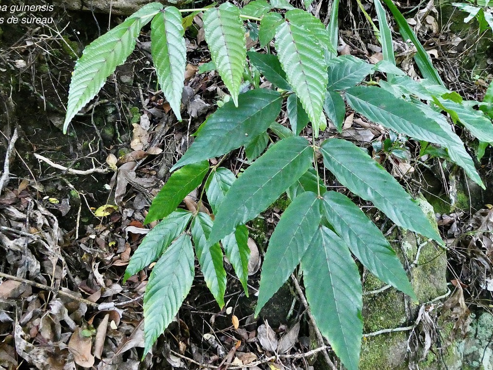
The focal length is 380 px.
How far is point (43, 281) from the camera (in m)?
0.524
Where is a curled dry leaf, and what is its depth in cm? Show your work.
Pixel: (101, 336)
Edge pixels: (96, 357), (106, 314)
Size in pixels = sqrt((106 - 96)^2 + (357 - 314)^2) = 44 px
Real size ≈ 5.9 cm
Depth = focal length * real size / size in pixels = 380 * 5.9 / 44 = 51.0 cm
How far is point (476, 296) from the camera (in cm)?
73.2
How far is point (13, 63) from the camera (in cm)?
59.8
